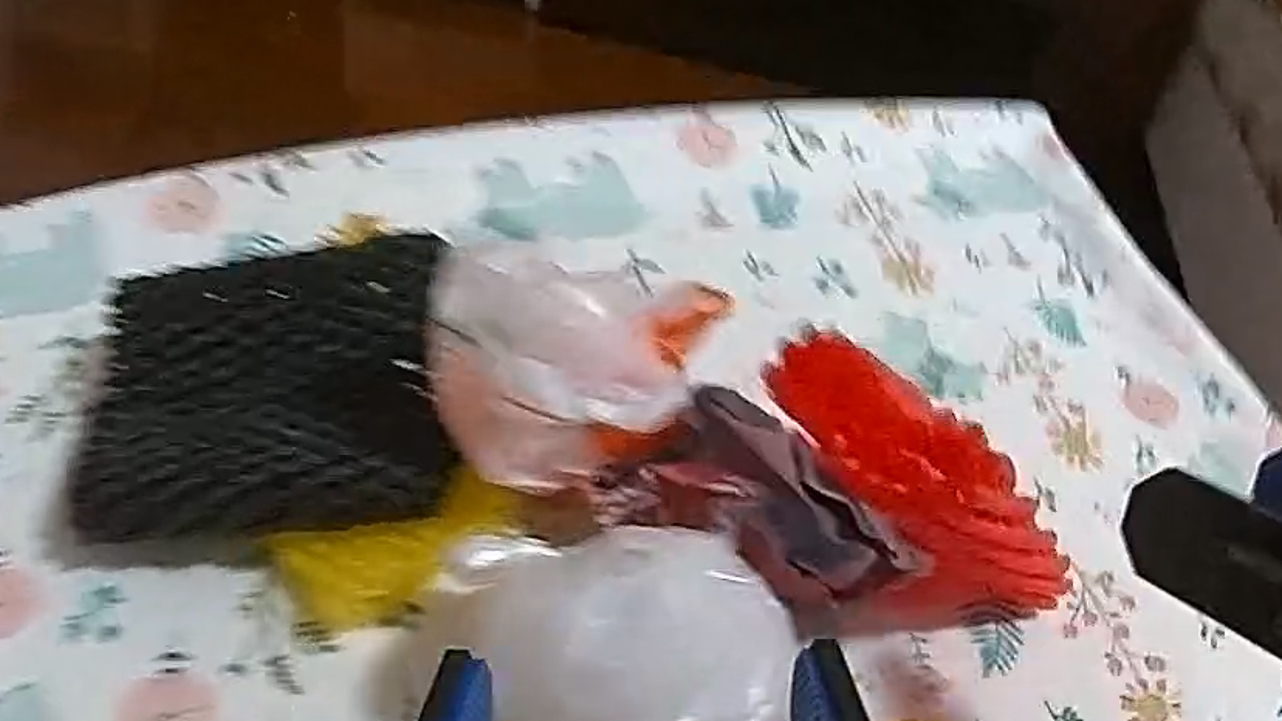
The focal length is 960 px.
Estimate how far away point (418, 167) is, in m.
0.310
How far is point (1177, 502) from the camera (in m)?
0.132
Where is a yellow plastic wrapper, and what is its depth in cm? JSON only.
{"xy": [356, 577], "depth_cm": 20.8}
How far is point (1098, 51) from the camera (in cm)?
114.8
